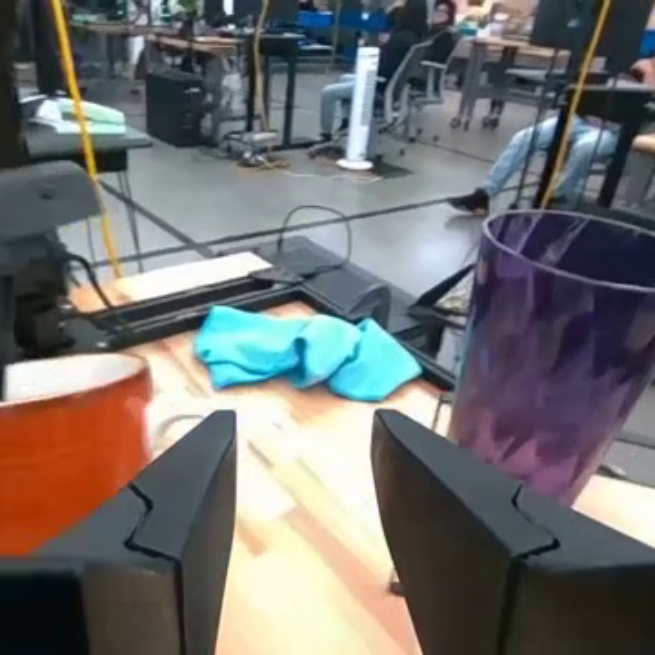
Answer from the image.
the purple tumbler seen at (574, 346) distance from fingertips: 17 cm
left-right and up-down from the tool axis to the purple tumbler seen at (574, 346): right by 12 cm, down by 3 cm
